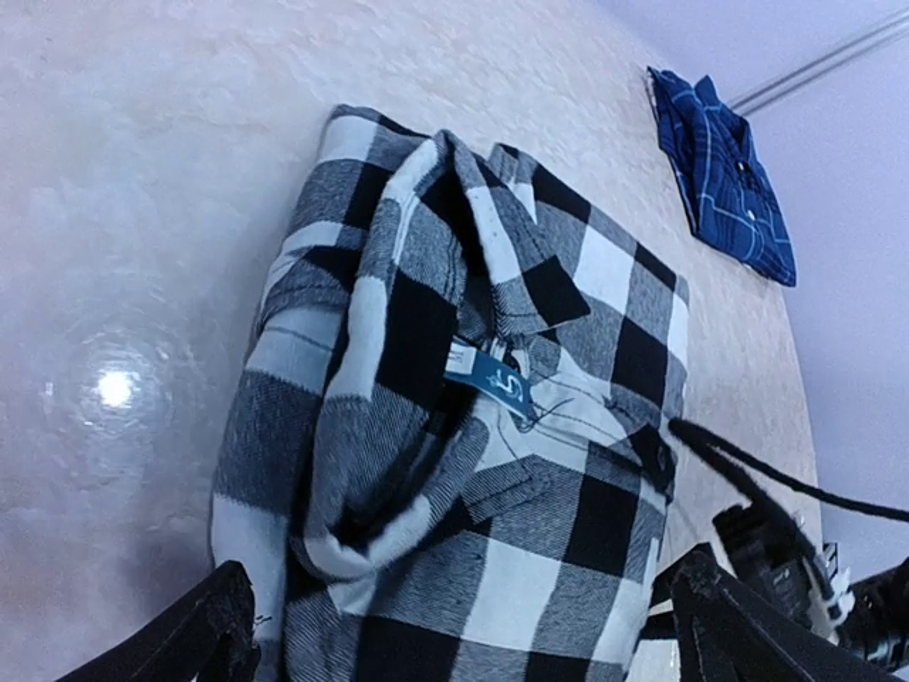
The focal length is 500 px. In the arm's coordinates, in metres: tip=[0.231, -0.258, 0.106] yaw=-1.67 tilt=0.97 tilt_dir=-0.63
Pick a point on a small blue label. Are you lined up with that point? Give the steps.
Small blue label: pixel (490, 375)
Where the gripper would land if lowered vertically: (362, 569)
Gap right in the image ≈ 0.052 m
Gap up in the image ≈ 0.065 m
Image right, in the arm's axes = (cos(yaw), sin(yaw)) = (cos(-1.67), sin(-1.67)) = (-0.099, -0.995)
Image up, in the arm's axes = (-sin(yaw), cos(yaw)) = (0.995, -0.099)
Move = gap right · image right + gap up · image up = 0.052 · (-0.099, -0.995) + 0.065 · (0.995, -0.099) = (0.060, -0.058) m
Goal = tip + move = (0.231, -0.258) + (0.060, -0.058) = (0.291, -0.316) m
Distance to move = √(0.060² + (-0.058)²) = 0.083 m
Lined up (within 0.02 m)? 0.083 ≥ 0.02, so no
